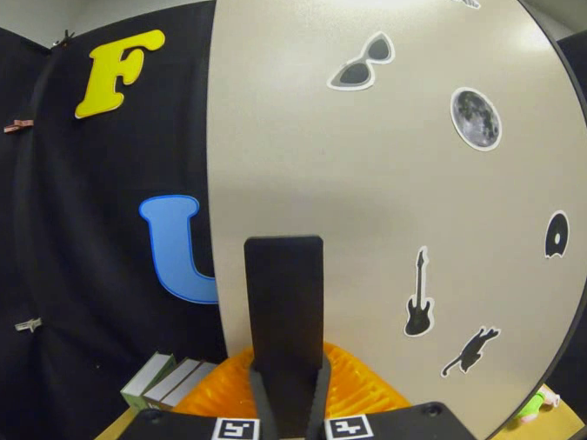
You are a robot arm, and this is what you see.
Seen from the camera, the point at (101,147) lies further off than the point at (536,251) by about 12.6 inches.
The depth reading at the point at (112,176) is 18.9 inches.
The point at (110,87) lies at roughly 18.0 inches from the camera.
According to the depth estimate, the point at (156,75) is 18.4 inches from the camera.
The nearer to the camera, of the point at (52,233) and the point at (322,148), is the point at (322,148).
